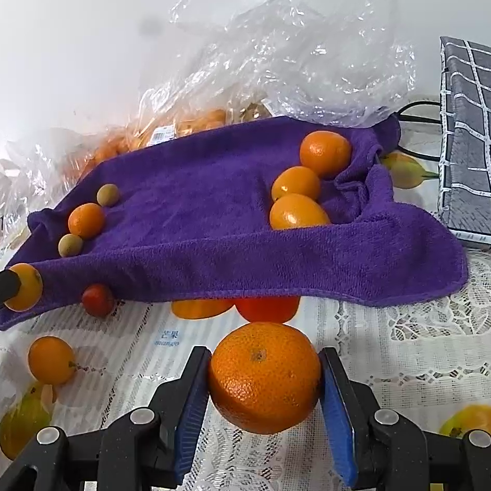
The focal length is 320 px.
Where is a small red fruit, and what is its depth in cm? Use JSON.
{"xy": [98, 298], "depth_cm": 19.9}
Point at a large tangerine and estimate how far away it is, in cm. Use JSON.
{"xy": [265, 378], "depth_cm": 9.7}
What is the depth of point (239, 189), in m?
0.273
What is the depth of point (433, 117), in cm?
30.1
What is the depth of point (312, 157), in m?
0.239
